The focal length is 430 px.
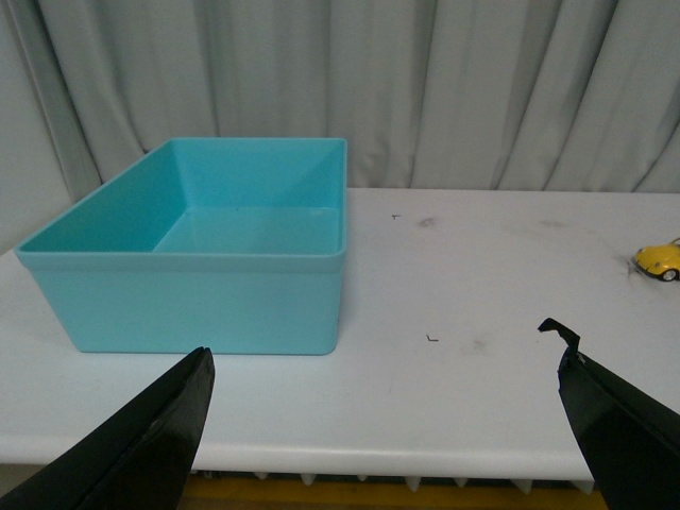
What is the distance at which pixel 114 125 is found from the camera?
61.9 centimetres

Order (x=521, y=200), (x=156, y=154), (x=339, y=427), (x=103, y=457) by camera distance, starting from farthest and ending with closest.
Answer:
(x=521, y=200) > (x=156, y=154) > (x=339, y=427) > (x=103, y=457)

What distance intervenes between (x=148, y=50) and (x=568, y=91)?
0.588 m

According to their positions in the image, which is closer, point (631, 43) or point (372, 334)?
point (372, 334)

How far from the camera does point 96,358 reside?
1.212ft

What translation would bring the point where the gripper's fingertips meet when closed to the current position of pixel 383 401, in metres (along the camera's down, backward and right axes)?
(0.089, -0.233, 0.025)

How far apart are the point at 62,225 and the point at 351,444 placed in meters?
0.297

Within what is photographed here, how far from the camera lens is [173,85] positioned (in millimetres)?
593

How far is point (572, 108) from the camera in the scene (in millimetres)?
614

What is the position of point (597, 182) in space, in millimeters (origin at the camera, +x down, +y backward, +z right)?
(-124, -660, 405)

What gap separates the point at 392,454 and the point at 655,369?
25.5 centimetres

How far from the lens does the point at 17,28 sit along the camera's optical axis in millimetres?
529

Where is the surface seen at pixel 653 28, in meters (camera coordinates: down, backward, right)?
(-0.298, -0.538, 0.401)

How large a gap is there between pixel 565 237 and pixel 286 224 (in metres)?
0.384

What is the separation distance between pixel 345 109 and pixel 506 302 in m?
0.352

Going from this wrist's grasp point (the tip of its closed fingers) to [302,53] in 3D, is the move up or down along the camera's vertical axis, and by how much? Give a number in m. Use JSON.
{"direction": "up", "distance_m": 0.305}

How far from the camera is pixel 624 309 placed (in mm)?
443

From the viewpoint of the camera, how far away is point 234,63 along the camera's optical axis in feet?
1.929

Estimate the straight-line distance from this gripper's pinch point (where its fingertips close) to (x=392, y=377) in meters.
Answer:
0.267

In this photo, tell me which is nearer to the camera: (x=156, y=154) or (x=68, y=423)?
(x=68, y=423)

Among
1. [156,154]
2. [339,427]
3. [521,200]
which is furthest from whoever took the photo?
[521,200]

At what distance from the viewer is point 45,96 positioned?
581mm

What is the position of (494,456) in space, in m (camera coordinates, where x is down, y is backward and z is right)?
(0.137, -0.296, 0.109)

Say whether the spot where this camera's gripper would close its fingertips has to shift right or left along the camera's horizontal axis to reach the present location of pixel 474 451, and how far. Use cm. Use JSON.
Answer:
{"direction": "right", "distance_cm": 8.7}

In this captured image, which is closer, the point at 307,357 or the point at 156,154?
the point at 307,357

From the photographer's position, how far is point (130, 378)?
351 mm

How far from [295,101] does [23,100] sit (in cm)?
35.7
